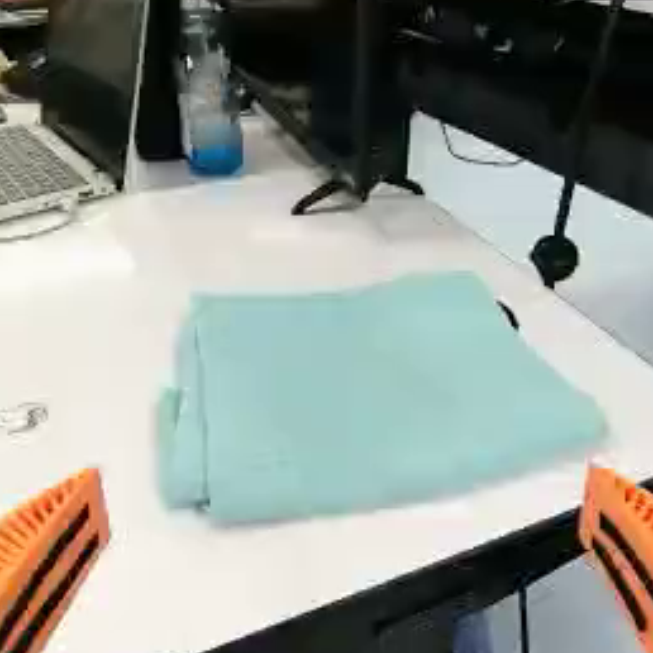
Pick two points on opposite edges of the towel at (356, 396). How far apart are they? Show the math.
Real size ≈ 27.1 cm
Endpoints: (158, 414), (566, 378)
Size in the image = √((566 − 158)² + (414 − 378)²) = 410 px
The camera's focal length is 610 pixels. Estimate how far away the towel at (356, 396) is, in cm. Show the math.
Depth = focal length × real size ÷ size in the image = 610 × 27.1 ÷ 410 = 40.3 cm
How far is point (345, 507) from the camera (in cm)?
33.0
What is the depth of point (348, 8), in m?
0.52
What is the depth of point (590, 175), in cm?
63.7
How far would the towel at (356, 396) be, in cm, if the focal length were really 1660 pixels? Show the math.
Depth = focal length × real size ÷ size in the image = 1660 × 27.1 ÷ 410 = 109.7 cm
